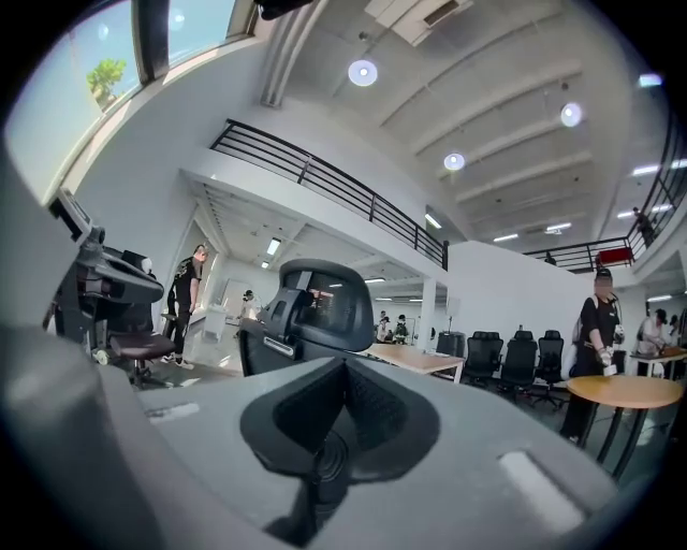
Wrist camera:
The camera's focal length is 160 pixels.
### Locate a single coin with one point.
I don't see a single coin.

### Point [238, 171] — depth? Answer in feet.
5.4 ft

### Say which is nearer to the lens: point [427, 283] or point [490, 217].
Point [427, 283]

### Depth to the chair at [312, 313], please. Answer in feet.
1.2 ft

